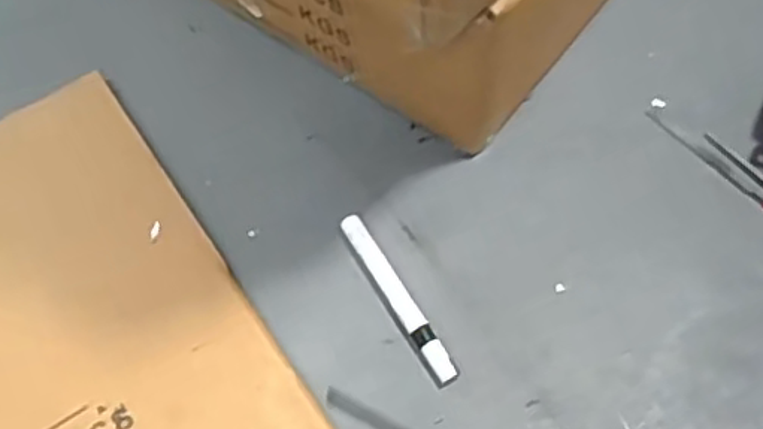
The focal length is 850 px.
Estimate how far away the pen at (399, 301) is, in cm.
60.3
